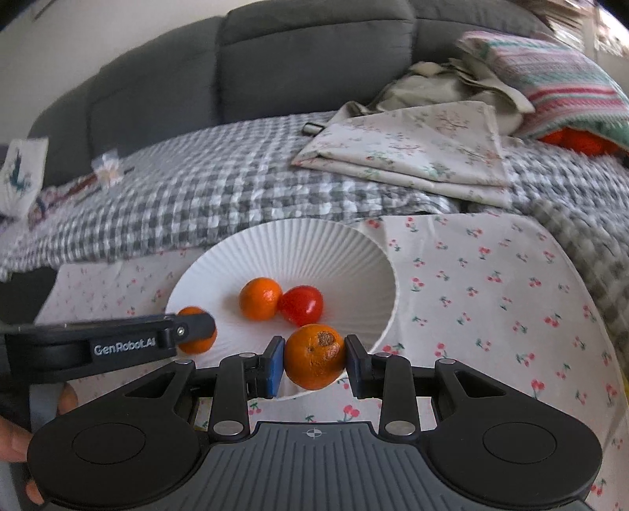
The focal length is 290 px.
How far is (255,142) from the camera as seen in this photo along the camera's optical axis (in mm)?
551

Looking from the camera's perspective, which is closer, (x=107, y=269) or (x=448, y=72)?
(x=107, y=269)

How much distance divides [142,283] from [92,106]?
1.004 metres

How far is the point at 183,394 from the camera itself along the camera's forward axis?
0.071 metres

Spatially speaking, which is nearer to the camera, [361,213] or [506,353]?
[506,353]

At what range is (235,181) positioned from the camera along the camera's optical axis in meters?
0.405

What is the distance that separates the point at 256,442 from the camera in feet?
0.173

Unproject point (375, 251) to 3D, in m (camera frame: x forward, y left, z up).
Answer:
(0.272, -0.057, 0.019)

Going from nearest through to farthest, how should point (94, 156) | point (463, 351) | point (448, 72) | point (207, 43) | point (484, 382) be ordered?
point (484, 382), point (463, 351), point (448, 72), point (207, 43), point (94, 156)

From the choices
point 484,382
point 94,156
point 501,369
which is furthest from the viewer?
point 94,156

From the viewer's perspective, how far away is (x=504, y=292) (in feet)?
0.790

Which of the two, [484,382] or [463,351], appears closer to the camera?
[484,382]

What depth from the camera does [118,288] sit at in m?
0.362

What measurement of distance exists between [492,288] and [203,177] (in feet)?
1.398

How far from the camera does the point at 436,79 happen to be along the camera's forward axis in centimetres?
50.3

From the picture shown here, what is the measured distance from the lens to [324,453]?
5.0 centimetres

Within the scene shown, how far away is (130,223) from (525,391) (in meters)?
0.546

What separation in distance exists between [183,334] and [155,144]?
0.901 metres

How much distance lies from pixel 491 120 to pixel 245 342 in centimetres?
48.2

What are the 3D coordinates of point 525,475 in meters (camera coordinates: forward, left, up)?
(0.034, -0.039, -0.038)

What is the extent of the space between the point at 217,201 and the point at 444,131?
37.5cm

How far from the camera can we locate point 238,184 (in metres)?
0.402

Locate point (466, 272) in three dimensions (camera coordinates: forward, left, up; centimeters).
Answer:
(27.4, -15.5, -0.1)
